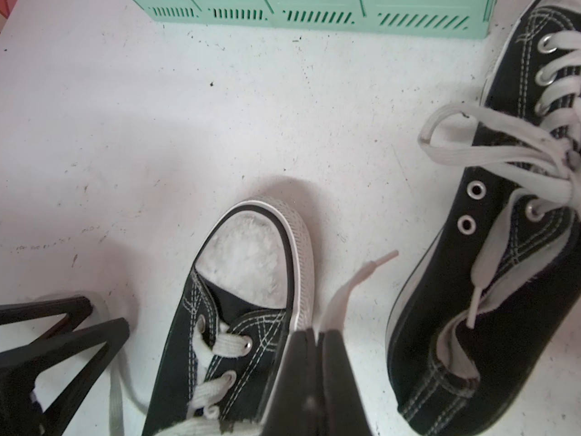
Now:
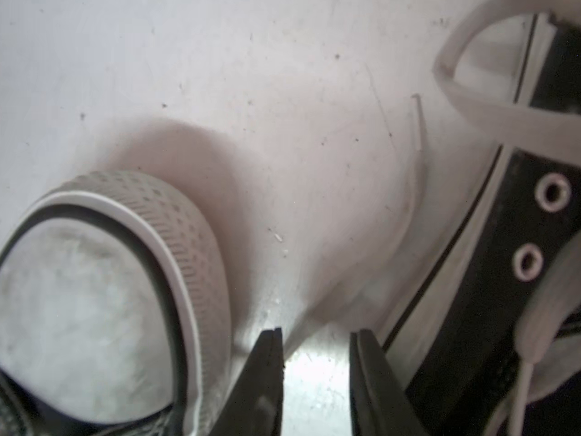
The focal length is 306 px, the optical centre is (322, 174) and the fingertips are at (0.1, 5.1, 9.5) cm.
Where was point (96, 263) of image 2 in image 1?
[260, 228]
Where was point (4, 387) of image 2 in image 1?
[208, 292]
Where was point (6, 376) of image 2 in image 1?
[210, 287]
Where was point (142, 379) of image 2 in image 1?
[274, 287]
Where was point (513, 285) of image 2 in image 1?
[460, 237]
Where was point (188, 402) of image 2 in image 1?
[293, 311]
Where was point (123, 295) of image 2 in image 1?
[270, 243]
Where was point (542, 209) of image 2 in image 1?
[472, 198]
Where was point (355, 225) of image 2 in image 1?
[387, 232]
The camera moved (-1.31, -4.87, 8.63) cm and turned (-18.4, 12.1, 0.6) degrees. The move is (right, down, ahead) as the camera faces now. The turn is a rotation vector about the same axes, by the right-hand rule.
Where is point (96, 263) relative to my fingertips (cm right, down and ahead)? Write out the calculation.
Same point in image 1: (260, 228)
Lens distortion: small
With the camera's turn undone = (260, 228) rotated by (18.4, -12.1, -0.6) degrees = (189, 130)
Shift in y = 130 - 263 = -133 px
Pixels from centre = 130 - 174 = -44 px
Depth = (focal length * move down - pixels from centre * move ahead) / shift = (306 * (-4.87) - (-44) * 8.63) / (-133) = (-1490.22 - (-379.72)) / (-133) = -1110.5 / (-133) = 8.3 cm
Right of the camera = (x - centre x) * depth / focal length = (96 - 322) * 8.3 / 306 = -6.1 cm
Down from the camera = (y - centre y) * depth / focal length = (263 - 174) * 8.3 / 306 = 2.4 cm
From the fingertips = (right, down, depth) - fingertips = (-6.1, 2.4, 8.3) - (0.1, 5.1, 9.5) = (-6.2, -2.7, -1.2) cm
Is that point where the fingertips would close? no
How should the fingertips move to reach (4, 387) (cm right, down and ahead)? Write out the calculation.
Same point in image 1: (208, 292)
Lens distortion: small
With the camera's turn undone = (208, 292) rotated by (18.4, -12.1, -0.6) degrees = (139, 196)
Shift in y = 196 - 387 = -191 px
Pixels from centre = 196 - 174 = 22 px
Depth = (focal length * move down - pixels from centre * move ahead) / shift = (306 * (-4.87) - 22 * 8.63) / (-191) = (-1490.22 - 189.86) / (-191) = -1680.08 / (-191) = 8.8 cm
Right of the camera ~ -9.2 cm
Down from the camera ~ 5.8 cm
From the fingertips = (right, down, depth) - fingertips = (-9.2, 5.8, 8.8) - (0.1, 5.1, 9.5) = (-9.3, 0.7, -0.7) cm
Is that point where the fingertips would close? no
